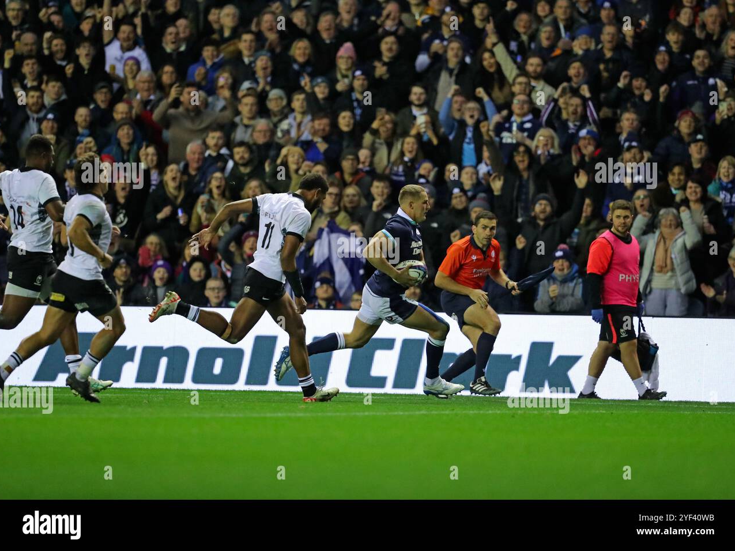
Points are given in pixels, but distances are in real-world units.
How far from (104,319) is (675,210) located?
27.1 feet

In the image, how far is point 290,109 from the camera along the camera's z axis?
59.6 ft

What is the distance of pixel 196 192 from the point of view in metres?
17.4

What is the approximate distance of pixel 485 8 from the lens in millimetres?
17874

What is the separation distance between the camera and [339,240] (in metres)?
16.3

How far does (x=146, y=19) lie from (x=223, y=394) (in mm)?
8405

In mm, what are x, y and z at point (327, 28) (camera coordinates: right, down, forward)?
(-674, -4123, 18329)

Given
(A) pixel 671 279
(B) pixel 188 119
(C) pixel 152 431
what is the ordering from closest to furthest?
1. (C) pixel 152 431
2. (A) pixel 671 279
3. (B) pixel 188 119

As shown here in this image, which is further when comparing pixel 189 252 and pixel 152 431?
pixel 189 252

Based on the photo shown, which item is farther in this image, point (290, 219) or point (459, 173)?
point (459, 173)

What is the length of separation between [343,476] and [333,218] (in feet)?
31.3

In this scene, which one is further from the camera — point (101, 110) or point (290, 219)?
point (101, 110)

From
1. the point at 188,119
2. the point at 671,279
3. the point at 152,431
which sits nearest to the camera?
the point at 152,431

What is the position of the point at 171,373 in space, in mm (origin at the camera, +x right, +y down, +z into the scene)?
(-2649, 1321, 14846)

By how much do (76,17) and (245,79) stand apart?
380 centimetres

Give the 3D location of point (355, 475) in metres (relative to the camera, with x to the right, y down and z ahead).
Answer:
(-0.08, 1.33, 7.30)

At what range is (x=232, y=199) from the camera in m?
17.2

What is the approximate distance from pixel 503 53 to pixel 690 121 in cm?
319

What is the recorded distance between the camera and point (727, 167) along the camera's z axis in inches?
618

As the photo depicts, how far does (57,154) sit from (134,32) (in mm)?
2719

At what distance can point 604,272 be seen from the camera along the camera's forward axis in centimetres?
1347

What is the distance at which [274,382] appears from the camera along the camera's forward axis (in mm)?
14704

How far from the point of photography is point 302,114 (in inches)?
700
